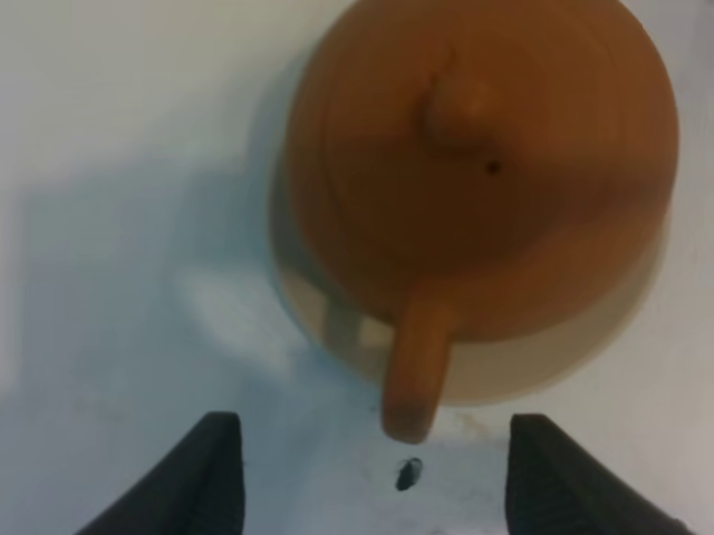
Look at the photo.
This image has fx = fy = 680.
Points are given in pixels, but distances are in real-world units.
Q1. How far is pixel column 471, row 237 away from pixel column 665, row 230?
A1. around 7.5 cm

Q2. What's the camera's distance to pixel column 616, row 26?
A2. around 13.8 cm

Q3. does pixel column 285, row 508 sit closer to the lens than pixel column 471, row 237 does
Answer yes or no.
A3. no

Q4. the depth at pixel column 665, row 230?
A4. around 18.1 cm

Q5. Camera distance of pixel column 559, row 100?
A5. around 13.2 cm

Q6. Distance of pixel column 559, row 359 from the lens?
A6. around 17.4 cm

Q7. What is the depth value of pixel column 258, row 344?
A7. around 19.4 cm

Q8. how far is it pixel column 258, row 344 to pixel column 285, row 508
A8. around 4.5 cm

